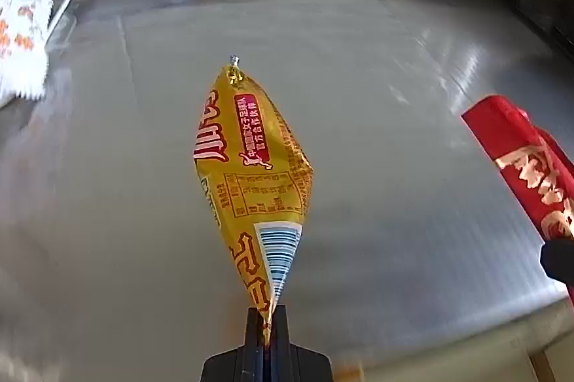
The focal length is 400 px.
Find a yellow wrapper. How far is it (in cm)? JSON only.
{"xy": [256, 175], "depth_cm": 13.2}
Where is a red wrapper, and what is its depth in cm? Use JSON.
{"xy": [550, 190], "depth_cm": 14.5}
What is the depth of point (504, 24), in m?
0.453
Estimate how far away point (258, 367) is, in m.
0.093
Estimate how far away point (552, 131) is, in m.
0.308
